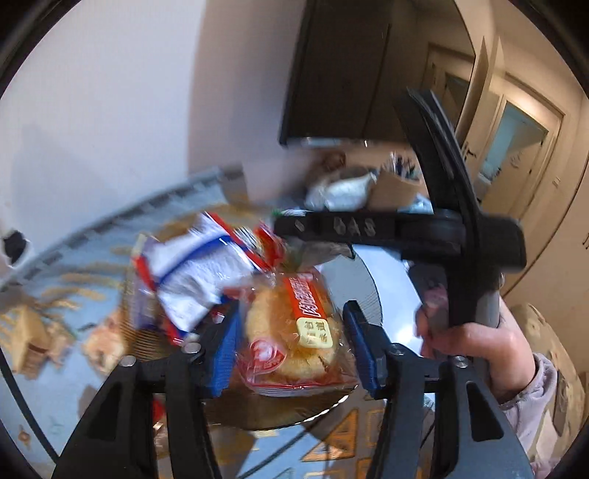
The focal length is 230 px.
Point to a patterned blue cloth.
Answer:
(92, 235)

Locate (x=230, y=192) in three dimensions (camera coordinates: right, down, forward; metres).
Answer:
(-0.103, -0.086, 0.357)

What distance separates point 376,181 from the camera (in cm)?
44.0

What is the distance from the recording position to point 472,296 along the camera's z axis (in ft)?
0.308

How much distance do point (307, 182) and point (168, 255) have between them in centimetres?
39.8

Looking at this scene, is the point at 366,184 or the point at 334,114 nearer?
the point at 334,114

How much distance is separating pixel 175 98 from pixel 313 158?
0.344 metres

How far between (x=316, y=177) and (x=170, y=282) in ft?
1.283

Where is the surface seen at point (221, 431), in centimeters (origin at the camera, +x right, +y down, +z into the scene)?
(-6.9, 17.9, 15.5)

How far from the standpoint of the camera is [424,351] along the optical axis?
0.127 m

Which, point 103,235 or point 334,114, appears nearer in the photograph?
point 103,235

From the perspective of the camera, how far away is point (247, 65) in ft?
0.879

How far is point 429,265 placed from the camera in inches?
5.01

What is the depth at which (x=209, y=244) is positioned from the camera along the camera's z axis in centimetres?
17.7

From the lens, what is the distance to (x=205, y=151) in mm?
332

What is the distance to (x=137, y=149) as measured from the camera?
0.815 ft

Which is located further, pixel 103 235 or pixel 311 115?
pixel 311 115

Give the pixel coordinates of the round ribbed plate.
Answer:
[368,281]

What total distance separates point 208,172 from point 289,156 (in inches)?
7.96
